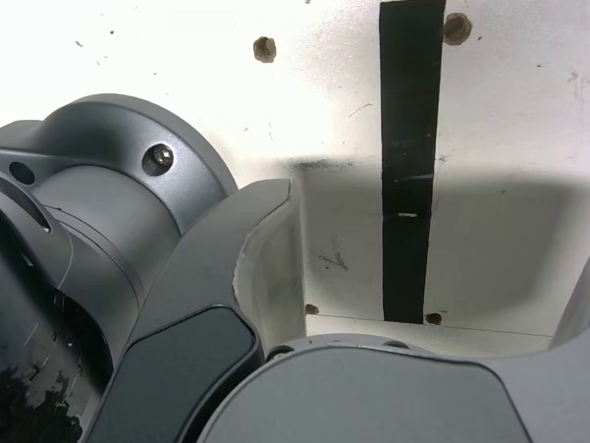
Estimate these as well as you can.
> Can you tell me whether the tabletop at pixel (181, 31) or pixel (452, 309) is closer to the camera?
tabletop at pixel (181, 31)
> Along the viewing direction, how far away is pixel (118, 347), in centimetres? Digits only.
13.1
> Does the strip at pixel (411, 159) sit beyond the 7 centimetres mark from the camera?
yes
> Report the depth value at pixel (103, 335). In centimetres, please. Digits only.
12.3
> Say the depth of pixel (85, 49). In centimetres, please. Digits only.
15.2
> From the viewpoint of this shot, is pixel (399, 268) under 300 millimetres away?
yes
